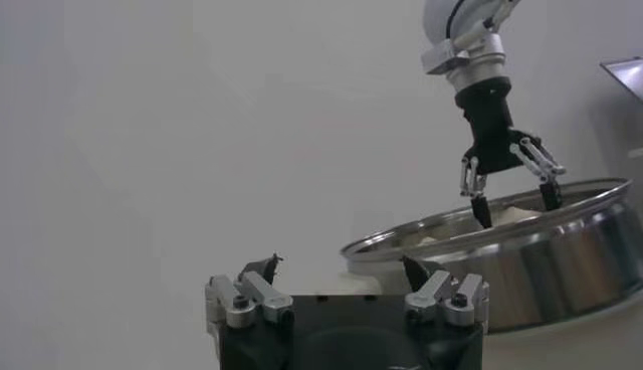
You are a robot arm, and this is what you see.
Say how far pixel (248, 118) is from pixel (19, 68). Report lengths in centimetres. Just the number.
36.2
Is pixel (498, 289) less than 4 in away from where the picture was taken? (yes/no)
no
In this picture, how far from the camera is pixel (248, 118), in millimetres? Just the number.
622
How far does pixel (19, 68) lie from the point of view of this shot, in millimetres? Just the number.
523
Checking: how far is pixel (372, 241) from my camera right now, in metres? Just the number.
0.446
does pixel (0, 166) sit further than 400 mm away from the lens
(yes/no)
yes
